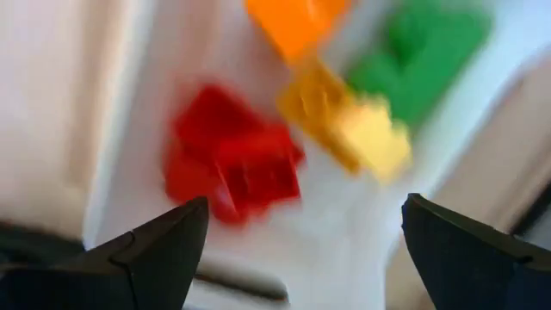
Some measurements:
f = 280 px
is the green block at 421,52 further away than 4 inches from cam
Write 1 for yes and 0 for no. 1
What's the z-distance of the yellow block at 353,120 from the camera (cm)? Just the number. 11.2
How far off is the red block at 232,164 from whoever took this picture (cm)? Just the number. 14.0
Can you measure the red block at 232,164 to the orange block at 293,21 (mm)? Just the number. 73
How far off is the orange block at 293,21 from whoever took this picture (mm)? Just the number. 94
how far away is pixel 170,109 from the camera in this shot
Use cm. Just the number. 17.3
